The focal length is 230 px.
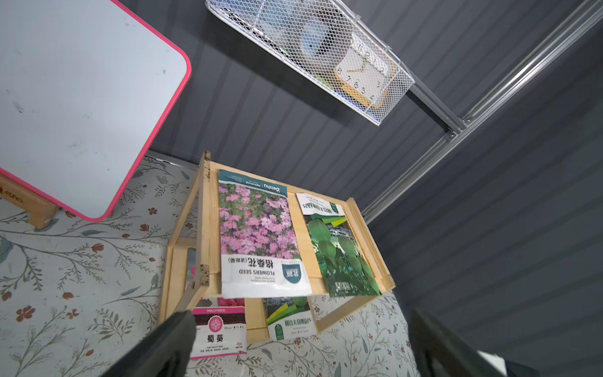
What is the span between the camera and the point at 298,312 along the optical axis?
46.6 centimetres

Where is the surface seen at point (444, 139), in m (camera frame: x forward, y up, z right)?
(0.771, 0.153, 0.473)

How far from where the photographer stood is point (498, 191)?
24.95 inches

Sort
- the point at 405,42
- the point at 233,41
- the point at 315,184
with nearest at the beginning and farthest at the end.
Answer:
the point at 233,41, the point at 405,42, the point at 315,184

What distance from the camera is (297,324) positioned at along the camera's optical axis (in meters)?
0.45

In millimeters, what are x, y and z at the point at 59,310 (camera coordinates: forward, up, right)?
(297, -153, -325)

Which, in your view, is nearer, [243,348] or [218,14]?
[218,14]

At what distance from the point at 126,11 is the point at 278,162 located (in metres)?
0.44

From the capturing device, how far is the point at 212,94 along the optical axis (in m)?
0.52

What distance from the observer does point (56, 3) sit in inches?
11.72

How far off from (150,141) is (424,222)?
797 mm

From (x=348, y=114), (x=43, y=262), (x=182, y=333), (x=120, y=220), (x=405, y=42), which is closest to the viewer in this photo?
(x=182, y=333)

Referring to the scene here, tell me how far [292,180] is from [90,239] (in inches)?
20.12

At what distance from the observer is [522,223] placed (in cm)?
57.8

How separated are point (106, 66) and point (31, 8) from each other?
10.2cm

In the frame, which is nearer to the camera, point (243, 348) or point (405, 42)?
point (243, 348)

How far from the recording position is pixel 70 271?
32.9 cm

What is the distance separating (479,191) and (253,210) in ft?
2.25

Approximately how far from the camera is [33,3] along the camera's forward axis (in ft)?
0.97

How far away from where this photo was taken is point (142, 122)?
0.33 metres

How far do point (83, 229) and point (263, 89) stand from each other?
0.42 metres

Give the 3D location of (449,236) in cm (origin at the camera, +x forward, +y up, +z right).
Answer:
(70.4, -13.8, 45.3)

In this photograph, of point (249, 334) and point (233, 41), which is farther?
point (233, 41)
